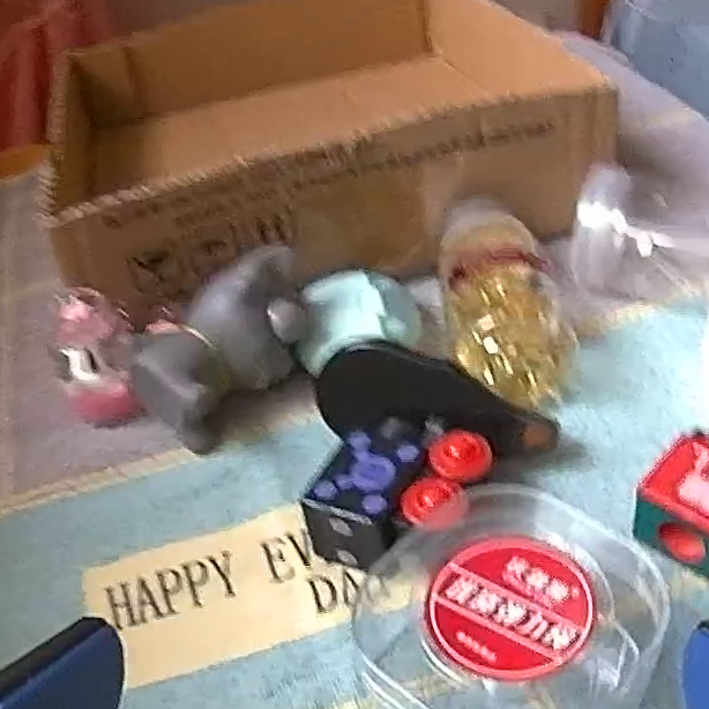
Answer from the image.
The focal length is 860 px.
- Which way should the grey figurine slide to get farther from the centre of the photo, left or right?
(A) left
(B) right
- A
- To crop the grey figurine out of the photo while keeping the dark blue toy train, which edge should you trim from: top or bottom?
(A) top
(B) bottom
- A
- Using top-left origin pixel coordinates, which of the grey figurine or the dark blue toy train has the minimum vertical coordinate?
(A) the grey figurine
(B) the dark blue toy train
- A
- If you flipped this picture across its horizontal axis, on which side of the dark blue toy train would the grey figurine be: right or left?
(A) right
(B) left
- B
